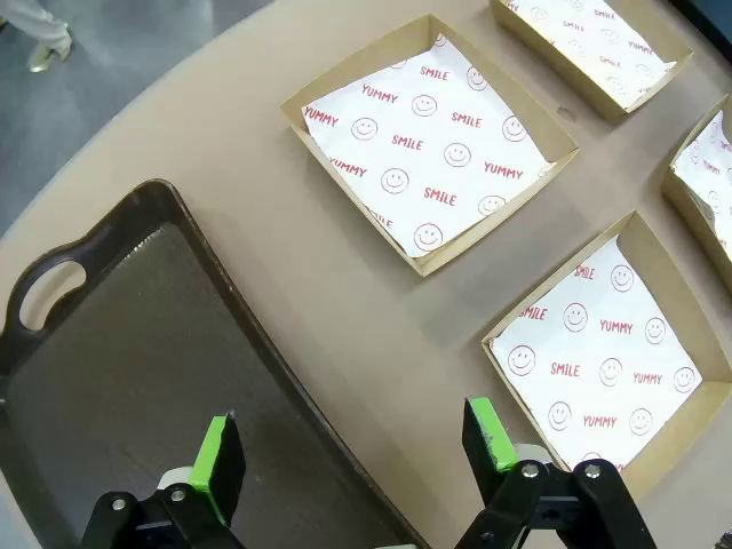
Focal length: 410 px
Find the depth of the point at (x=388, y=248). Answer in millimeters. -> about 254 mm
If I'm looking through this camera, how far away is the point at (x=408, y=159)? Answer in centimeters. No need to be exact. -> about 26 cm
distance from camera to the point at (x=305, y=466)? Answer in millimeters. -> about 230 mm
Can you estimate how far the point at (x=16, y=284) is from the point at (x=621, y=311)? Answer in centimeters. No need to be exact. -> about 43 cm
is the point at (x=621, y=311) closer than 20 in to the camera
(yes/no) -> yes
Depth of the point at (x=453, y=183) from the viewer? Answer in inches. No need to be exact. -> about 10 in
